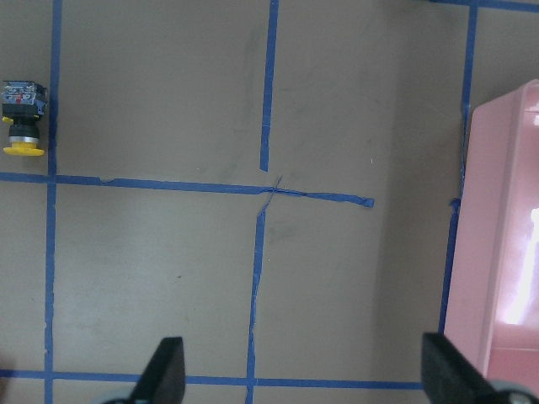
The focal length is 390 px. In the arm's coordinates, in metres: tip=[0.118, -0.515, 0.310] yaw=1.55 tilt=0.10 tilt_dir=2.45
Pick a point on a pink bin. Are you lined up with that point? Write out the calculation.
Pink bin: pixel (493, 310)
Spot straight below the gripper: (267, 246)
Offset right in the picture ≈ 0.216 m
Offset up in the picture ≈ -0.059 m
Picture right, in the arm's axes = (cos(yaw), sin(yaw)) = (cos(1.55), sin(1.55)) = (0.021, 1.000)
Picture up, in the arm's axes = (-sin(yaw), cos(yaw)) = (-1.000, 0.021)
Move = offset right × picture right + offset up × picture up = 0.216 × (0.021, 1.000) + (-0.059) × (-1.000, 0.021) = (0.064, 0.215) m
Goal = tip + move = (0.118, -0.515) + (0.064, 0.215) = (0.182, -0.300) m
Distance to move = √(0.064² + 0.215²) = 0.224 m
Lined up (within 0.02 m)? 0.224 ≥ 0.02, so no
